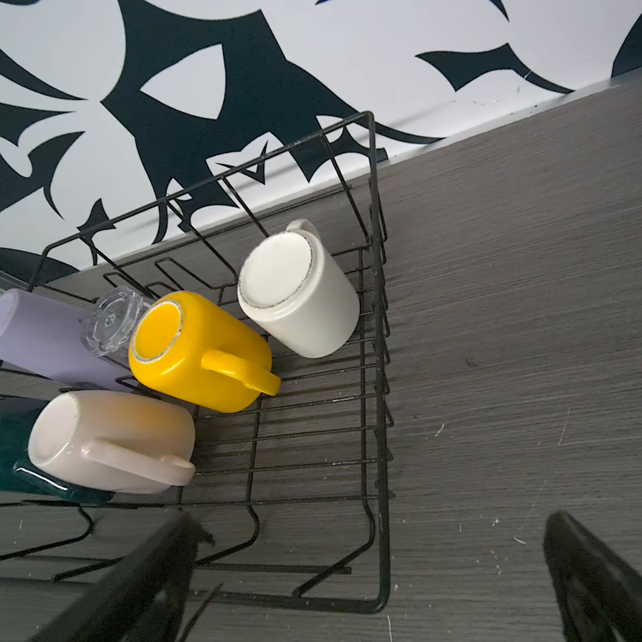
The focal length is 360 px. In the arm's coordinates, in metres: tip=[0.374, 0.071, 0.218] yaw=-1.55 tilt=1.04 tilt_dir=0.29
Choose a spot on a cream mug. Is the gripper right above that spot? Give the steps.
Cream mug: pixel (108, 440)
Where the gripper would land: (483, 535)
Gap right in the picture ≈ -0.262 m
Gap up in the picture ≈ 0.064 m
Picture right, in the arm's axes = (cos(yaw), sin(yaw)) = (cos(-1.55), sin(-1.55)) = (0.021, -1.000)
Picture up, in the arm's axes = (-sin(yaw), cos(yaw)) = (1.000, 0.021)
Move = gap right * picture right + gap up * picture up = -0.262 * (0.021, -1.000) + 0.064 * (1.000, 0.021) = (0.058, 0.263) m
Target = tip + move = (0.374, 0.071) + (0.058, 0.263) = (0.432, 0.334) m
Distance to move = sqrt(0.058^2 + 0.263^2) = 0.269 m
Lined up (within 0.02 m)? 0.269 >= 0.02, so no
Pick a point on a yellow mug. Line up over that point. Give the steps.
Yellow mug: pixel (197, 355)
Where the gripper would land: (483, 535)
Gap right in the picture ≈ -0.180 m
Gap up in the picture ≈ 0.116 m
Picture right, in the arm's axes = (cos(yaw), sin(yaw)) = (cos(-1.55), sin(-1.55)) = (0.021, -1.000)
Picture up, in the arm's axes = (-sin(yaw), cos(yaw)) = (1.000, 0.021)
Move = gap right * picture right + gap up * picture up = -0.180 * (0.021, -1.000) + 0.116 * (1.000, 0.021) = (0.112, 0.182) m
Target = tip + move = (0.374, 0.071) + (0.112, 0.182) = (0.486, 0.253) m
Distance to move = sqrt(0.112^2 + 0.182^2) = 0.214 m
Lined up before moving (within 0.02 m)? 0.214 >= 0.02, so no
